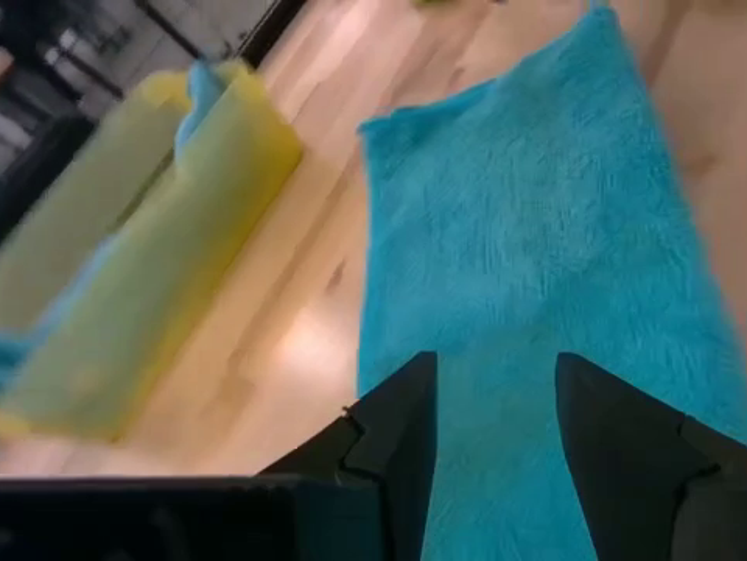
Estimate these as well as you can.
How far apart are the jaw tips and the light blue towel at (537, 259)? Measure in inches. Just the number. 4.1
